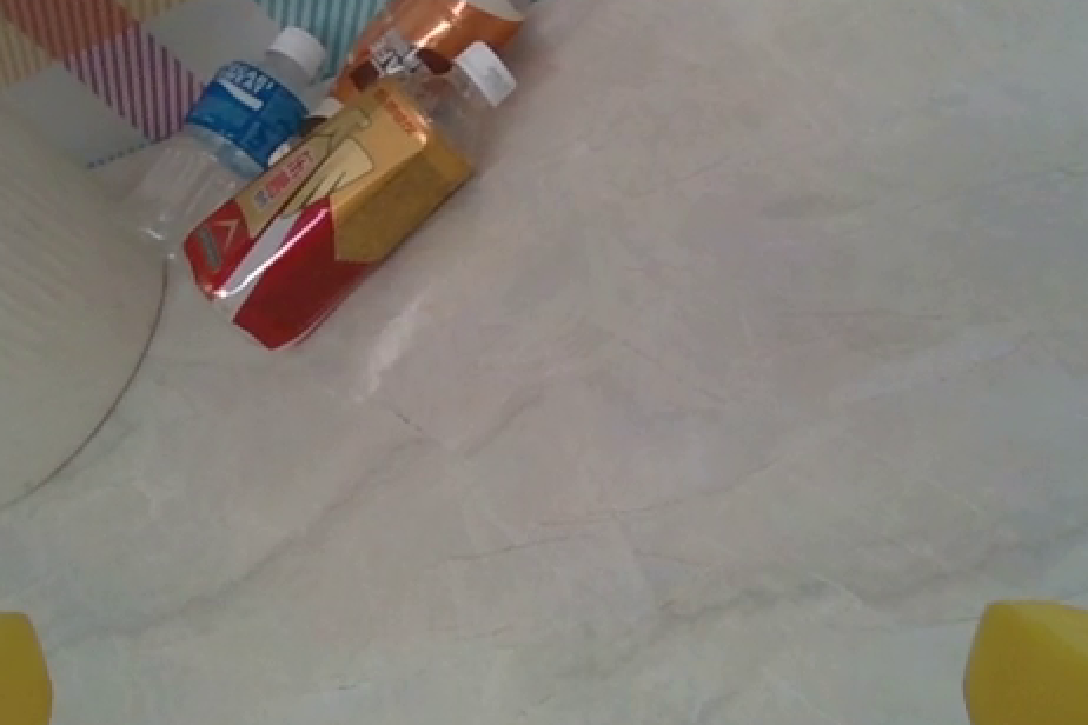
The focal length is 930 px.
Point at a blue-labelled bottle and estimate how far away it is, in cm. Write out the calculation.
Location: (246, 116)
Opposite edges: (144, 234), (314, 38)
Apparent size = √((314 − 144)² + (234 − 38)²) = 259 px
Actual size ≈ 15.9 cm
Depth = focal length × actual size ÷ apparent size = 930 × 15.9 ÷ 259 = 57.1 cm
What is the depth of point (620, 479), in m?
0.347
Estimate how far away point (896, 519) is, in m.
0.289
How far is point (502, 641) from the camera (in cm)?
33.8
